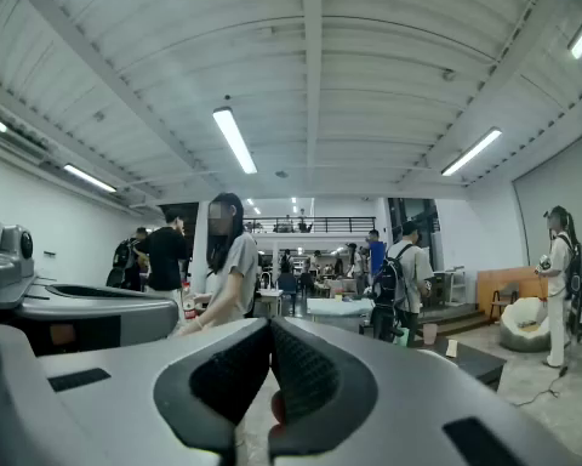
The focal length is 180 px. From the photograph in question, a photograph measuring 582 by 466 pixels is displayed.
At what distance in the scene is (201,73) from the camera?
4.429ft

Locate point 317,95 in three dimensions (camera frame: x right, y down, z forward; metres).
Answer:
(0.291, -1.372, 1.580)

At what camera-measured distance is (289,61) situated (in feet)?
4.41

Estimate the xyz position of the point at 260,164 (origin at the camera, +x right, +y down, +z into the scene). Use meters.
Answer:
(-0.540, -1.230, 3.120)

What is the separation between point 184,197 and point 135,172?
125.5cm

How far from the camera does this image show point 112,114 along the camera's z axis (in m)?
1.50

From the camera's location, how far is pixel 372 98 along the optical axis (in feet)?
5.76

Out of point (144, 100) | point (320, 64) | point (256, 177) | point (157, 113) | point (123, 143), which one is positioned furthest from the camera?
point (256, 177)

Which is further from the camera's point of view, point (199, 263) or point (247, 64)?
point (199, 263)

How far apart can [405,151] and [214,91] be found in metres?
2.95

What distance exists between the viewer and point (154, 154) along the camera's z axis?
252.2 centimetres

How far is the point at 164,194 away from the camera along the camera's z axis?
3.93 metres

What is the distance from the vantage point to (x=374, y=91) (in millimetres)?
1658

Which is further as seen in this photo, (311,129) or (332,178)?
(332,178)

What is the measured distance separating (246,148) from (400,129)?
2.15 m

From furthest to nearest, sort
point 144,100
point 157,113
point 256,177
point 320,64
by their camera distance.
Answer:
point 256,177, point 157,113, point 144,100, point 320,64

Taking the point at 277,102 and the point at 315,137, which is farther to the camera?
the point at 315,137

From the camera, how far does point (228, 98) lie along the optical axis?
1723 mm

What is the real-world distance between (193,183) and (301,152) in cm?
256.9

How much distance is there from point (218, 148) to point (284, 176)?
1.15 meters

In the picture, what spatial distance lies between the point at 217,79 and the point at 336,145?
1.88m

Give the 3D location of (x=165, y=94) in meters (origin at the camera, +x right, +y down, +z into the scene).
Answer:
(-1.387, -1.590, 1.479)

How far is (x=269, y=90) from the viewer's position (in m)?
1.67
